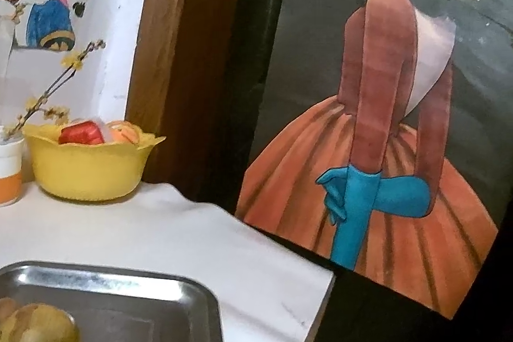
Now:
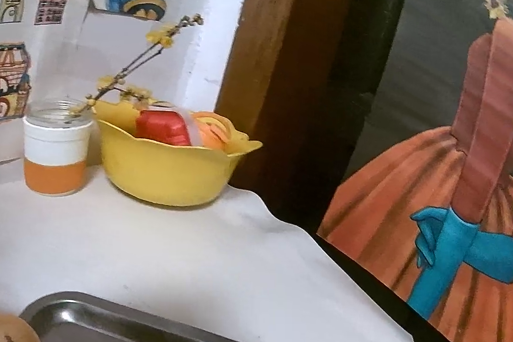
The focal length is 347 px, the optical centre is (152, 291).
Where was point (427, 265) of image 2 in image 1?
[340, 220]
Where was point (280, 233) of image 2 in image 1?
[194, 209]
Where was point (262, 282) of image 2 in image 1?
[182, 243]
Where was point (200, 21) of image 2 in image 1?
[103, 45]
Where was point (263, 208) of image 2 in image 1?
[178, 194]
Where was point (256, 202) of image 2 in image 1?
[170, 190]
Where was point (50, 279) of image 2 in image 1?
[5, 260]
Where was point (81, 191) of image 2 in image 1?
[19, 201]
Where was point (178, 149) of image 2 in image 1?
[95, 147]
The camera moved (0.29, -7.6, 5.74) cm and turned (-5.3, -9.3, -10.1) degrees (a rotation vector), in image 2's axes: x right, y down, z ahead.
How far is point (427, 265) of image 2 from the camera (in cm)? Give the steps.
Same point in image 1: (340, 220)
Lens distortion: too large to triangulate
Depth by eye ≈ 50.1 cm
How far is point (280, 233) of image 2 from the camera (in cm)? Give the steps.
Same point in image 1: (194, 209)
Lens distortion: too large to triangulate
Depth by eye ≈ 44.0 cm
